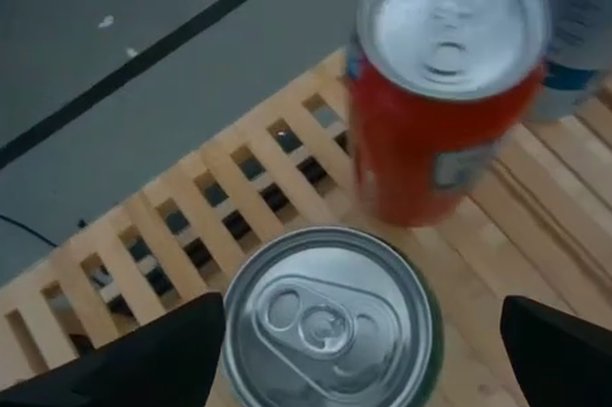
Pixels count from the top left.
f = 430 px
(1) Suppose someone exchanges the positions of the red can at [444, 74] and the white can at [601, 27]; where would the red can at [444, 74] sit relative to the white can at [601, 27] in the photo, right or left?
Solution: right
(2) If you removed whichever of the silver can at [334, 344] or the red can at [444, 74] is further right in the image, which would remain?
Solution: the silver can
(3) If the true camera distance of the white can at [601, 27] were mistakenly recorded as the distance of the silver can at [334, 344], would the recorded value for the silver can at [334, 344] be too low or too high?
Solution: too high
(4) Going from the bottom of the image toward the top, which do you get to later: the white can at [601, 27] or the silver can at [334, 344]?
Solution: the white can
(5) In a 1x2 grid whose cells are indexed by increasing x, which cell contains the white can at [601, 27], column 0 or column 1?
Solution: column 1
